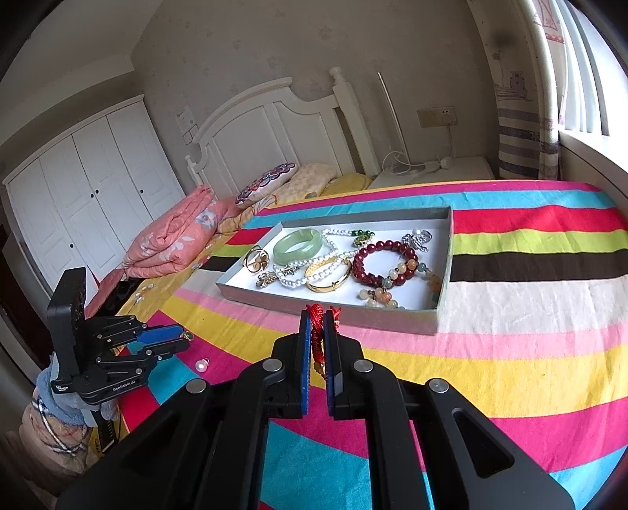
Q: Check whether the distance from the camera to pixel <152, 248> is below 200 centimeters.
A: yes
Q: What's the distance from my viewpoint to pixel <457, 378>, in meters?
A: 0.135 meters
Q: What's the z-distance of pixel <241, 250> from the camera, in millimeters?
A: 480 millimeters
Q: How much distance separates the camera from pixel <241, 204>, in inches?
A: 46.3 inches
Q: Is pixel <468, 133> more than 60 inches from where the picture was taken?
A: no
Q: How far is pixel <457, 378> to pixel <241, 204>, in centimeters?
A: 120.2 centimeters
